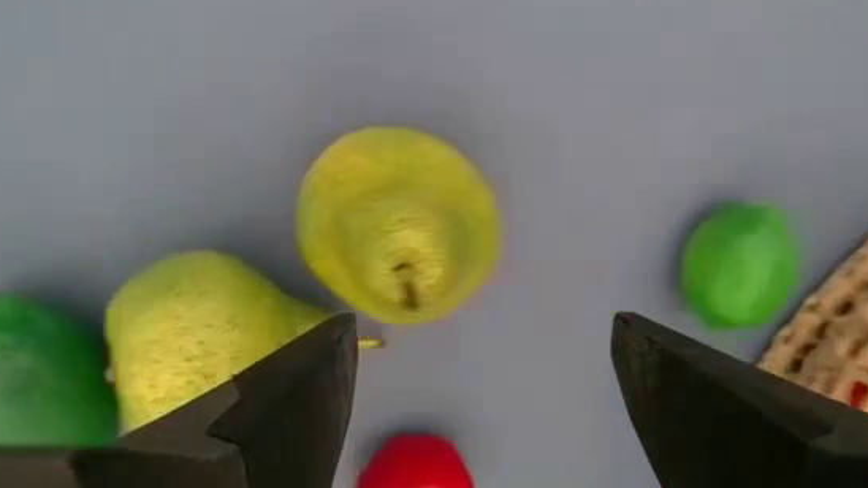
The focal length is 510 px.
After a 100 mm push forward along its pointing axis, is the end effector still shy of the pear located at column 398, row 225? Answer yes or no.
no
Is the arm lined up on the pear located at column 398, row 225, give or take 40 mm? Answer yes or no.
yes
